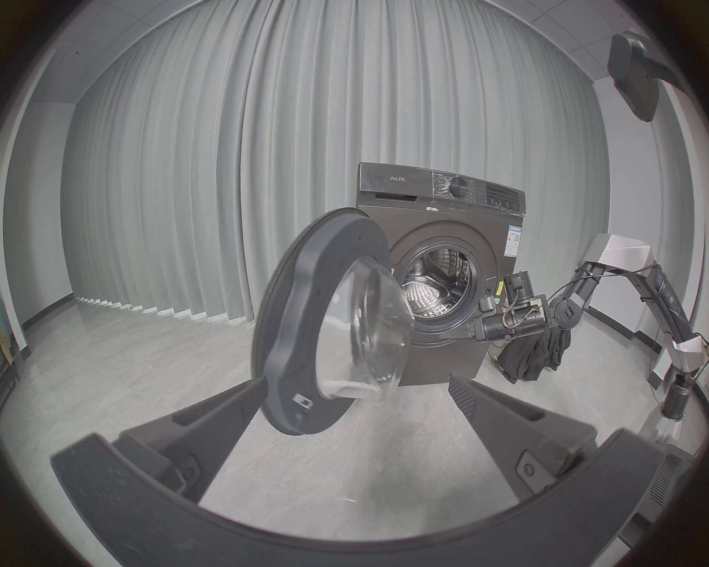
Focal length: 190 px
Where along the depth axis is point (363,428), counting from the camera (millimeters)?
Approximately 593 mm
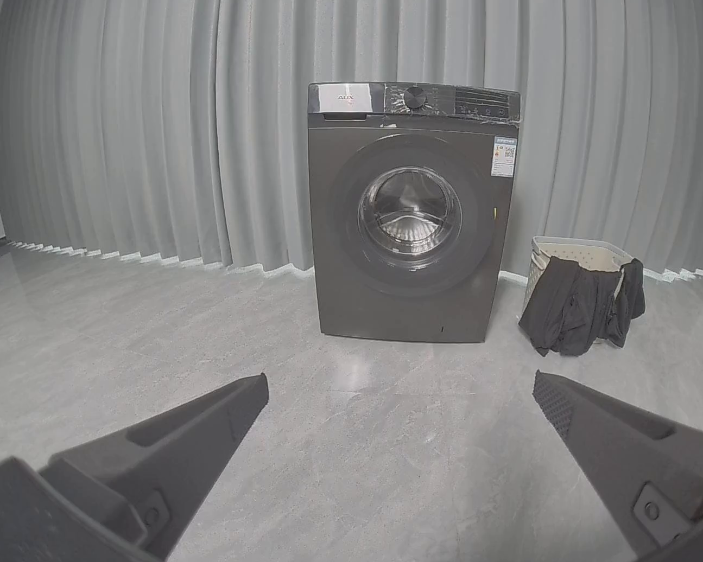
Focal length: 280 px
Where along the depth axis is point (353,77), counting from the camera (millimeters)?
Approximately 1084 mm
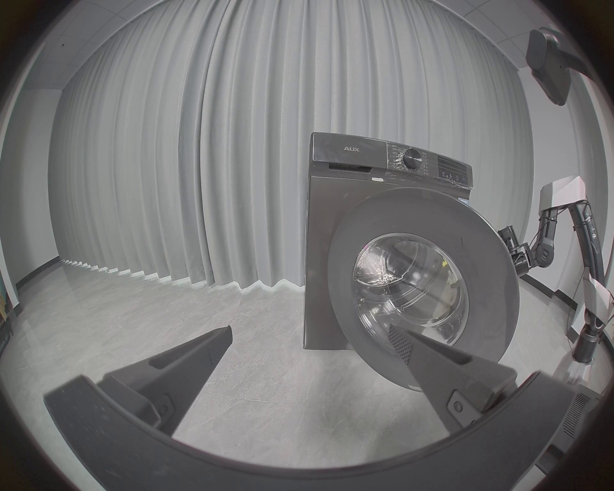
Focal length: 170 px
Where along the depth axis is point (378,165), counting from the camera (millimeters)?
Approximately 416 mm
